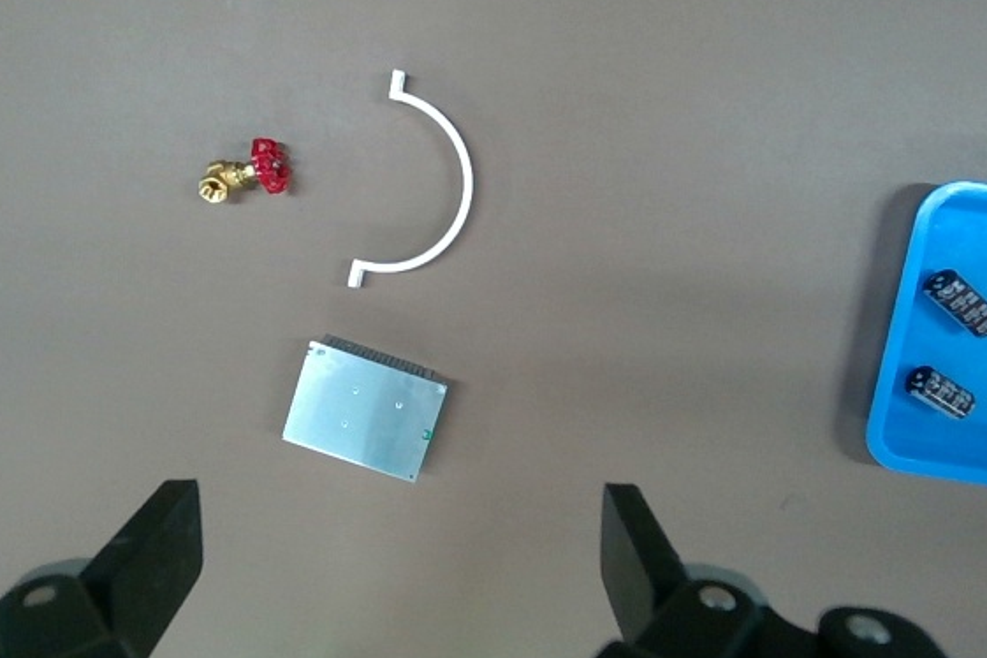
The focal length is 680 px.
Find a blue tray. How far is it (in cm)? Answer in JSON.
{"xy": [913, 438], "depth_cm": 62.5}
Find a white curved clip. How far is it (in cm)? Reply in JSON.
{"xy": [396, 92], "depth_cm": 60.1}
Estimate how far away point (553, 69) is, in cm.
61.1
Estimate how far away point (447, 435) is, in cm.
65.6
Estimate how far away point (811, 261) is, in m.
0.619
